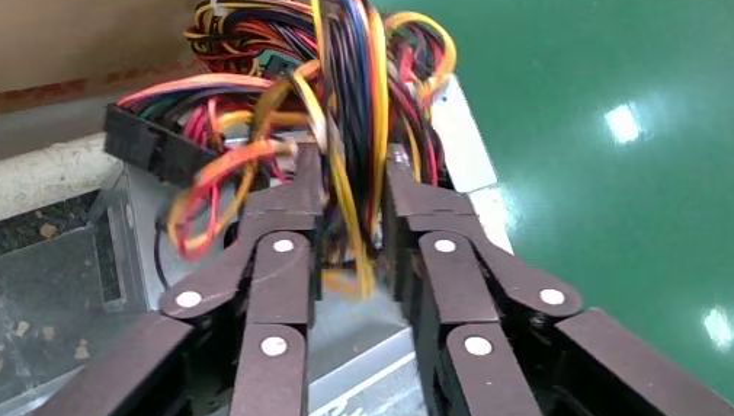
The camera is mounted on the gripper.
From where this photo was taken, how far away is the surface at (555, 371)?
Approximately 9.9 cm

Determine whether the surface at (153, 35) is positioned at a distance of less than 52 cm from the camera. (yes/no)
Yes

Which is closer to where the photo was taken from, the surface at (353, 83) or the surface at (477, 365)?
The surface at (477, 365)

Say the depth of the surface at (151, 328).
Approximately 9.2 cm

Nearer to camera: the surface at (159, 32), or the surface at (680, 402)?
The surface at (680, 402)

